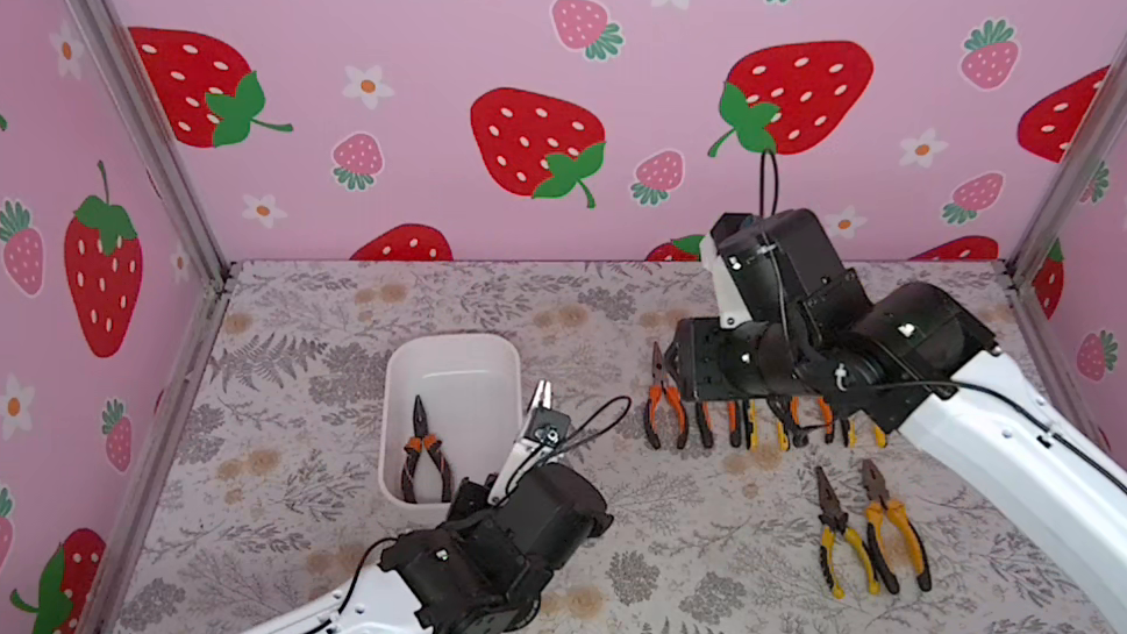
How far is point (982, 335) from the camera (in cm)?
50.3
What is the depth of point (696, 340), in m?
0.652
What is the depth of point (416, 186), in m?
1.170
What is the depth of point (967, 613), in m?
0.913
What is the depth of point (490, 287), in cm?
121.3
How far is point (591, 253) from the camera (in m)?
1.224
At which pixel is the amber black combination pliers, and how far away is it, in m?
(881, 508), 0.973 m
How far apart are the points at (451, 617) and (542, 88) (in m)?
0.711
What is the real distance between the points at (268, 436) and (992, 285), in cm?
102.1
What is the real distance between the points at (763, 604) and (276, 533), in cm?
55.3
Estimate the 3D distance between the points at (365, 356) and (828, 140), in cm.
67.5
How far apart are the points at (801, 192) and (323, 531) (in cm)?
76.9
